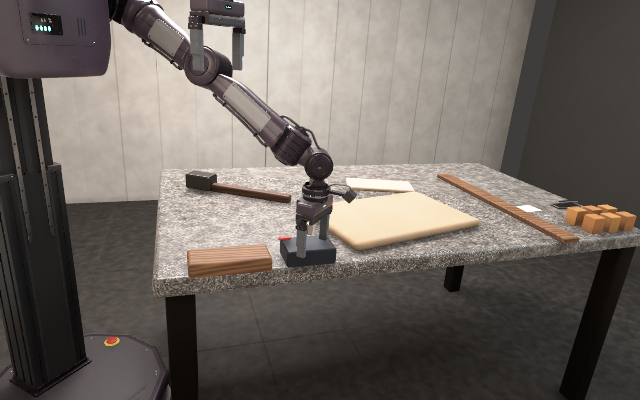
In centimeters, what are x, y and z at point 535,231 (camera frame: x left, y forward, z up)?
(-70.8, 142.5, -10.4)

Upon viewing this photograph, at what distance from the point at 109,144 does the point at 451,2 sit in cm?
307.6

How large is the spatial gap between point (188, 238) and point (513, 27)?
13.009 ft

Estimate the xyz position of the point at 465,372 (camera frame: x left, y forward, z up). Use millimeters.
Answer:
(-620, 1847, -735)

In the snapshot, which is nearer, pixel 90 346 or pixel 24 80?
pixel 24 80

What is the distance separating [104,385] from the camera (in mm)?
1309

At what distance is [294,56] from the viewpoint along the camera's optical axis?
3515mm

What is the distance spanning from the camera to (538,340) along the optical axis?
209.4cm

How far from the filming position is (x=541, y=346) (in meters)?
2.051

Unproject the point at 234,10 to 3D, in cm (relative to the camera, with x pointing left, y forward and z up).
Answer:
(16.7, 84.7, 37.0)

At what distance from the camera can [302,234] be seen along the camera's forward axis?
3.328 feet

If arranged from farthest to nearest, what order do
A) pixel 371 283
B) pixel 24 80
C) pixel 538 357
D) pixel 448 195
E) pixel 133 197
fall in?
1. pixel 133 197
2. pixel 371 283
3. pixel 538 357
4. pixel 448 195
5. pixel 24 80

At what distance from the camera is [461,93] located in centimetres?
410.9

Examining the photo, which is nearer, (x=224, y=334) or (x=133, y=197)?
(x=224, y=334)

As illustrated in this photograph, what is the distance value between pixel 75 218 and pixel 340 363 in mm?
2291

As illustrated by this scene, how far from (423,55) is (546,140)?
1269mm

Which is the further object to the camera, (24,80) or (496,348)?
(496,348)

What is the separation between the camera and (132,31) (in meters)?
1.091

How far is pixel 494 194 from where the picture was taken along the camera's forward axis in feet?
5.860

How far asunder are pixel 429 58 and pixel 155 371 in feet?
11.293

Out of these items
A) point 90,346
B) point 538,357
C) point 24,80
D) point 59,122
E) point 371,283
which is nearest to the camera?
point 24,80

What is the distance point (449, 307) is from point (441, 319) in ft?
0.449

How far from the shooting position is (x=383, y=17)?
363.4 cm
